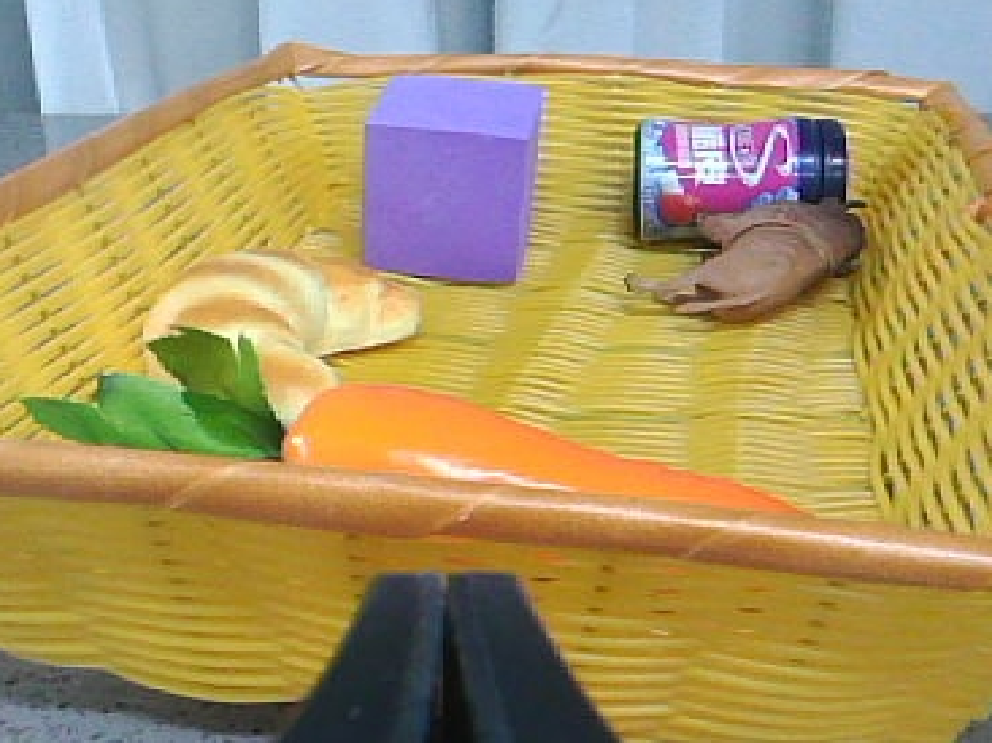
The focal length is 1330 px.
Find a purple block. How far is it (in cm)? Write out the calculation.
Pixel: (447, 195)
Edges: (436, 277), (459, 79)
Size in pixels = sqrt((459 - 436)**2 + (277 - 79)**2) = 199 px
Physical size ~ 7.7 cm
Distance from the camera = focal length * physical size / size in pixels = 1330 * 7.7 / 199 = 51.5 cm
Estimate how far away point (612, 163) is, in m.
0.558
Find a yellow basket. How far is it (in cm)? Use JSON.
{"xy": [958, 406], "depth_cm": 33.2}
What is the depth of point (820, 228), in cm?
45.5
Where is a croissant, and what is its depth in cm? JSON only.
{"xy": [304, 309], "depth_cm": 40.3}
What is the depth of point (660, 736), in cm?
25.2
